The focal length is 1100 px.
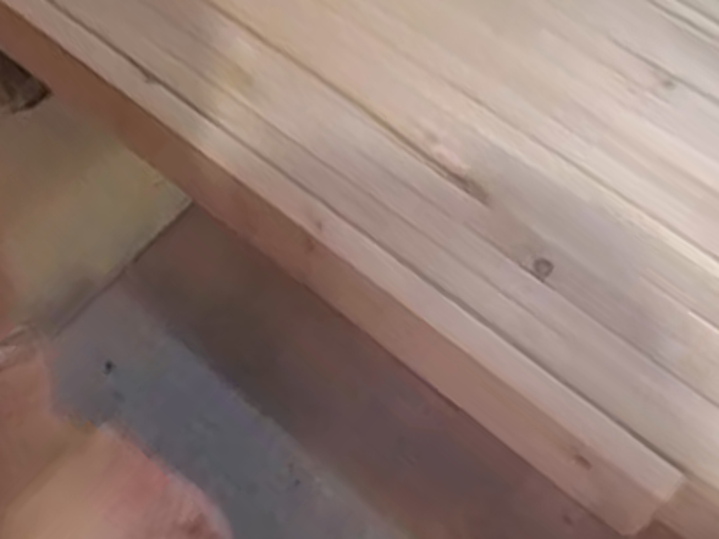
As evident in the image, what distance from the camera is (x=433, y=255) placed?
0.583 m

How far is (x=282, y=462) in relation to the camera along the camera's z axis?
1.879ft

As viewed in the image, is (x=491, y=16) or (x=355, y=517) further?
(x=491, y=16)

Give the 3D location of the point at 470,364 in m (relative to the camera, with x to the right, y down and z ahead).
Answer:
(0.055, 0.048, 0.562)

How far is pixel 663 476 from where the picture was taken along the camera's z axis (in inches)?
20.63

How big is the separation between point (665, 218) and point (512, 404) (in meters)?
0.138

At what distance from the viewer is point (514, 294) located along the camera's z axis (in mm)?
574

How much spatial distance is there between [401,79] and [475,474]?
0.231 meters

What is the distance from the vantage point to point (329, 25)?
2.180 feet

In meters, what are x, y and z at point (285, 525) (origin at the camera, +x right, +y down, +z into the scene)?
(-0.037, 0.130, 0.556)

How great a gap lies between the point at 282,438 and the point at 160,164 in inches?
7.10

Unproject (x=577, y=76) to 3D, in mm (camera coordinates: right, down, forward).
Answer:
(128, -114, 659)

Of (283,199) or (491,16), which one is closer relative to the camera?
(283,199)

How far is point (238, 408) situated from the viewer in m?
0.587

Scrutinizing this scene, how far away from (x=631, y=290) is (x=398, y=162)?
0.141 m

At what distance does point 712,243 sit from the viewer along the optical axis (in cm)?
60.3

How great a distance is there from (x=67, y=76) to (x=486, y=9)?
0.852ft

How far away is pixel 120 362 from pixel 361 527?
0.156 metres

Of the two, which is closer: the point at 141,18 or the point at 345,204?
the point at 345,204

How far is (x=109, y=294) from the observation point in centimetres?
60.9

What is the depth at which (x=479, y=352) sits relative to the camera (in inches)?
21.94
